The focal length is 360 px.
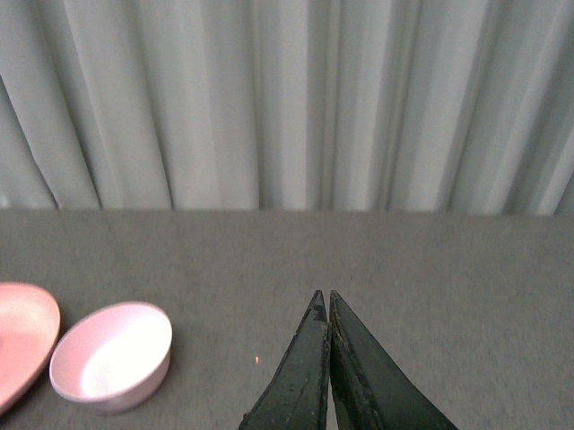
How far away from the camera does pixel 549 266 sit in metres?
0.56

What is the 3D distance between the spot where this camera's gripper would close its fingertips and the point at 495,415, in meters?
0.37

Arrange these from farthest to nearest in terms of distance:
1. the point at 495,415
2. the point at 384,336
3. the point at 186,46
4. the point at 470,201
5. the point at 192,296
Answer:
the point at 470,201 > the point at 186,46 > the point at 192,296 > the point at 384,336 > the point at 495,415

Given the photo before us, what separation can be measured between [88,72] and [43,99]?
10.2 cm

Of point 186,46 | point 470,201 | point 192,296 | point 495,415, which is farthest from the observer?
point 470,201

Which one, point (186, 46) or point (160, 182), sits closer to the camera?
point (186, 46)

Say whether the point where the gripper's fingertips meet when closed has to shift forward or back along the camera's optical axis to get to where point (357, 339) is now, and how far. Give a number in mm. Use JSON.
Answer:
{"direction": "back", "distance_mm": 21}

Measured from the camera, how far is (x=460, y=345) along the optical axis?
1.418ft

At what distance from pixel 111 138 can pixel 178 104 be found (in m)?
0.13

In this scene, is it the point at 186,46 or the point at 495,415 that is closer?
the point at 495,415

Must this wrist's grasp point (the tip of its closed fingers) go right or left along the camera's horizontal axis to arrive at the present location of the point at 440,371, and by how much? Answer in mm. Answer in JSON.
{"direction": "right", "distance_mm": 166}

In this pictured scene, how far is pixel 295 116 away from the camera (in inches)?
24.29

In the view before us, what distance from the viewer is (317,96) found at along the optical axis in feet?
2.00

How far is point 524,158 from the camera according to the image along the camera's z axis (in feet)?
2.17

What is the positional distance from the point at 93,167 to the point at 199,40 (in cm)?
32.3

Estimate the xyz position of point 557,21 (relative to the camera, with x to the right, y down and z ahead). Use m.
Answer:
(0.398, -0.291, 0.523)

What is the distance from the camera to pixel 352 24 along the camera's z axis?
0.56 metres

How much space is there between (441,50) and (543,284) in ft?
1.30

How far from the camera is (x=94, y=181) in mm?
696

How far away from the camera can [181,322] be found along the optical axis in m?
0.47

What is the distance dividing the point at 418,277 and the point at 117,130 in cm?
54.7

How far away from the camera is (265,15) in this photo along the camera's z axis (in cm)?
54.7

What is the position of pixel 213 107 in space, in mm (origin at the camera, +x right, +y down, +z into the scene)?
(-123, -187, 596)

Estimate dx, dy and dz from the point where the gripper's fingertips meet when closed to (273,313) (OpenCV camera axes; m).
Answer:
(-0.027, 0.103, 0.376)

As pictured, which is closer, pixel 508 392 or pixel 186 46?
pixel 508 392

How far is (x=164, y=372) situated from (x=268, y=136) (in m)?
0.43

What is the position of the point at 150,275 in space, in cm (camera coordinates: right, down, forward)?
(-21.0, 8.6, 54.4)
